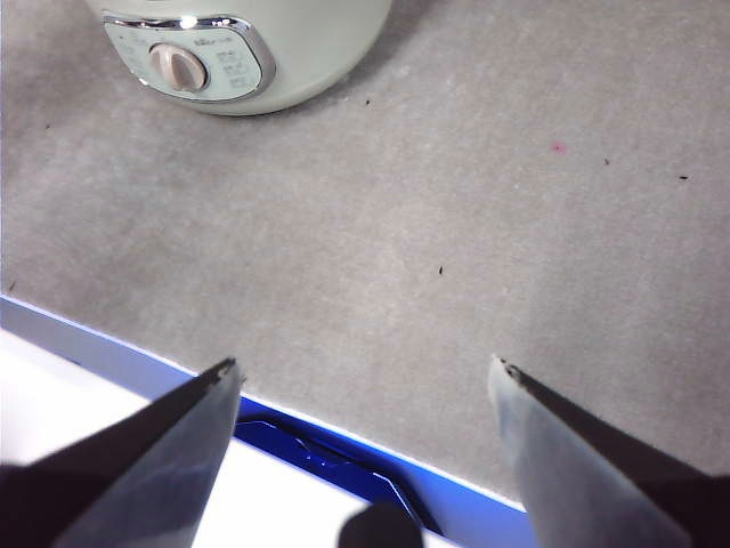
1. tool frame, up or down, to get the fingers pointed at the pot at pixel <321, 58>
up
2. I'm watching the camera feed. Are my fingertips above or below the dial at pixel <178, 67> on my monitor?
below
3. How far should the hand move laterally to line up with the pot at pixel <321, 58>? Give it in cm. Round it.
left: 4 centimetres
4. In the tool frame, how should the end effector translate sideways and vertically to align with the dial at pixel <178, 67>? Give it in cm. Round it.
left: 13 centimetres / up: 7 centimetres
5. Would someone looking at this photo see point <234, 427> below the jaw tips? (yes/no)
yes
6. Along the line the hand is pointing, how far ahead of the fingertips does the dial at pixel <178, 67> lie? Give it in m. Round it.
approximately 0.26 metres
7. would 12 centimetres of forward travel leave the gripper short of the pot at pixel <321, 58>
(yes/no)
yes
